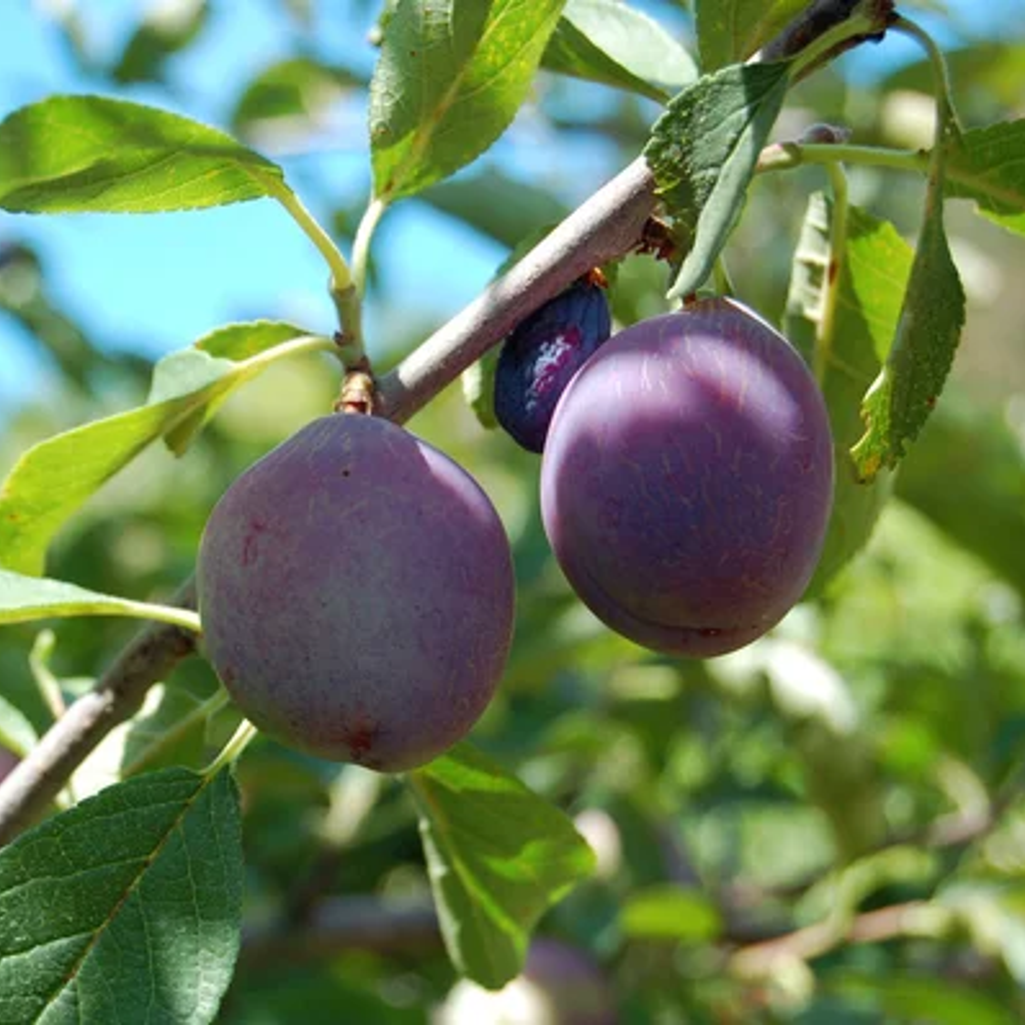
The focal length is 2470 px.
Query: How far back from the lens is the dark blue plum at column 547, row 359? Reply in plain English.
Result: Relative to the camera, the dark blue plum at column 547, row 359 sits at a depth of 345mm.
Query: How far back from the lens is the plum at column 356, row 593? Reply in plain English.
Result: Relative to the camera, the plum at column 356, row 593 sits at a depth of 311mm.
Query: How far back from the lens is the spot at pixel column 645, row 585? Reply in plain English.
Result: Relative to the camera, the spot at pixel column 645, row 585 sits at a depth of 315mm.
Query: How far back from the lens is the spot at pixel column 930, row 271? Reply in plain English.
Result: Relative to the camera, the spot at pixel column 930, row 271 sits at a depth of 322mm.
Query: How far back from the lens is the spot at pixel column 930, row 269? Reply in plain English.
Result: Relative to the camera, the spot at pixel column 930, row 269 sits at a depth of 322mm.
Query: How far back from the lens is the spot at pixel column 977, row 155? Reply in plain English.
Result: Relative to the camera, the spot at pixel column 977, row 155 sits at a depth of 339mm.
